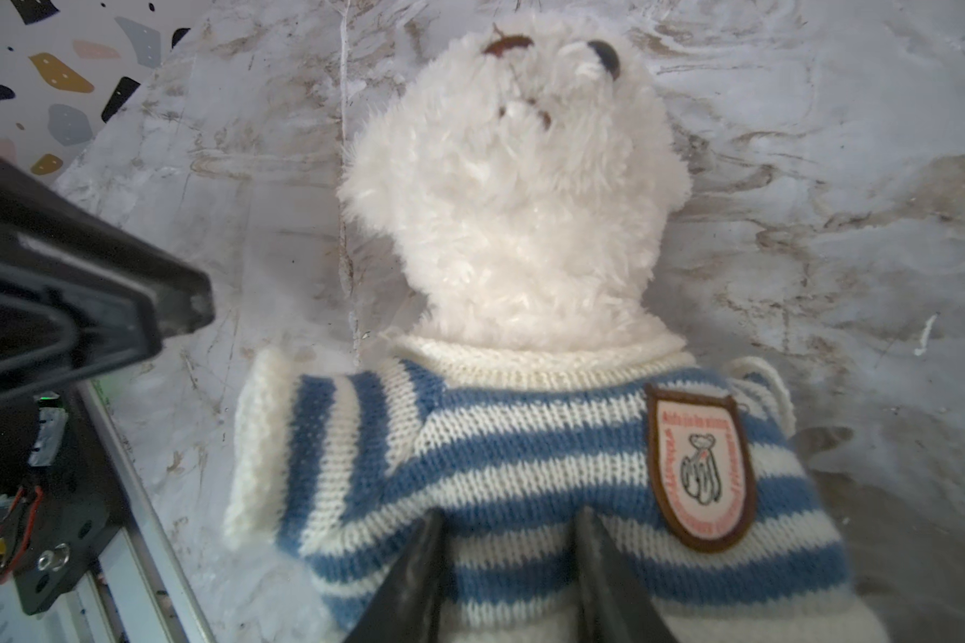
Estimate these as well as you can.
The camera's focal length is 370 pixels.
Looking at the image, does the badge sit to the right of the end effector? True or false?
True.
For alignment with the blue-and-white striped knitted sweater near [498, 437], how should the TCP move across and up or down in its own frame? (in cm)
You'd move 0.2 cm to the left and 2.3 cm up.
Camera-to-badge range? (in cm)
Depth: 8.7 cm.
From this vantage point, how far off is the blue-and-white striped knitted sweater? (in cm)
8.9 cm, roughly.
